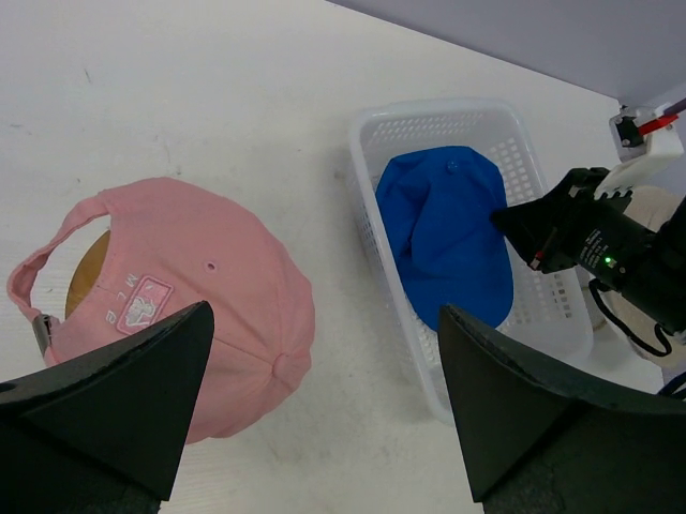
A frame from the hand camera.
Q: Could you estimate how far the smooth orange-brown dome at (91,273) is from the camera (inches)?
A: Depth: 8.4 in.
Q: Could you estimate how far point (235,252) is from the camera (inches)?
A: Depth: 9.3 in.
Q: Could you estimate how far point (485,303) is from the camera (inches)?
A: Depth: 21.1 in.
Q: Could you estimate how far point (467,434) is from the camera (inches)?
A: Depth: 4.5 in.
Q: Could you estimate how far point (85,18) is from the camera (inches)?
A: Depth: 17.5 in.
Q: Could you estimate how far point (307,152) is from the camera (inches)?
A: Depth: 20.7 in.
